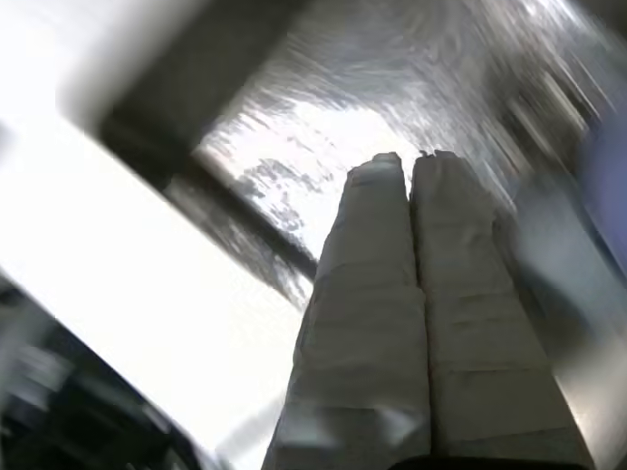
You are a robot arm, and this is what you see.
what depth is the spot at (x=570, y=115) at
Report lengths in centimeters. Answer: ~55.9 centimeters
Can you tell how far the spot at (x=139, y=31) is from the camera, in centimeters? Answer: ~38.5 centimeters
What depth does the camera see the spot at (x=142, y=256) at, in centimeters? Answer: ~37.3 centimeters
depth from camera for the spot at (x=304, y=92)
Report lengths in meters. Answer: ~0.580 meters
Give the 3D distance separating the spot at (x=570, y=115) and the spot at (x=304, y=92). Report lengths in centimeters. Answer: ~26.4 centimeters
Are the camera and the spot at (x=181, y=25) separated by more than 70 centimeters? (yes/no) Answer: no
